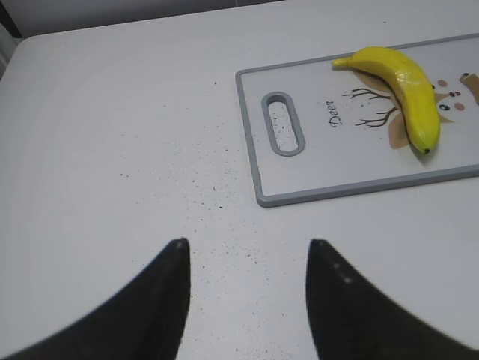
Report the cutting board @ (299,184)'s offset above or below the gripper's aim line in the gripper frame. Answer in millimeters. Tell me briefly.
It's 86 mm down in the gripper's frame.
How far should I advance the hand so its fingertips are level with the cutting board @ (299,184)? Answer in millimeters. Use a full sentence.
The approach depth from the fingertips to the cutting board @ (299,184) is about 277 mm.
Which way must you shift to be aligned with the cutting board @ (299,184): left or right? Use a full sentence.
In the photo, the cutting board @ (299,184) is found to the right of the gripper.
